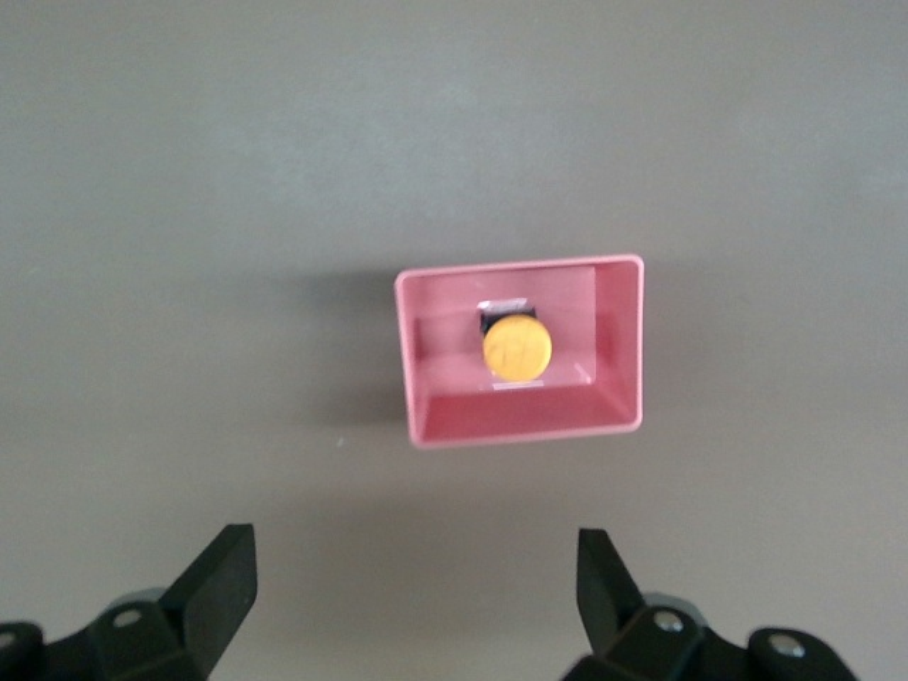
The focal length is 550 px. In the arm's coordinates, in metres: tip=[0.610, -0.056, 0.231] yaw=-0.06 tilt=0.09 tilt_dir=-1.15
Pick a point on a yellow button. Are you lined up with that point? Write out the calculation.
Yellow button: pixel (514, 348)
Spot straight below the gripper: (425, 361)
Error right in the image ≈ 0.052 m
Error up in the image ≈ 0.025 m
Image right, in the arm's axes = (cos(yaw), sin(yaw)) = (cos(-0.06), sin(-0.06)) = (0.998, -0.060)
Image up, in the arm's axes = (-sin(yaw), cos(yaw)) = (0.060, 0.998)
Move = error right × image right + error up × image up = 0.052 × (0.998, -0.060) + 0.025 × (0.060, 0.998) = (0.053, 0.022) m
New position = tip + move = (0.610, -0.056) + (0.053, 0.022) = (0.663, -0.034) m
Distance to move = √(0.053² + 0.022²) = 0.057 m
Lined up (within 0.02 m)? 0.057 ≥ 0.02, so no
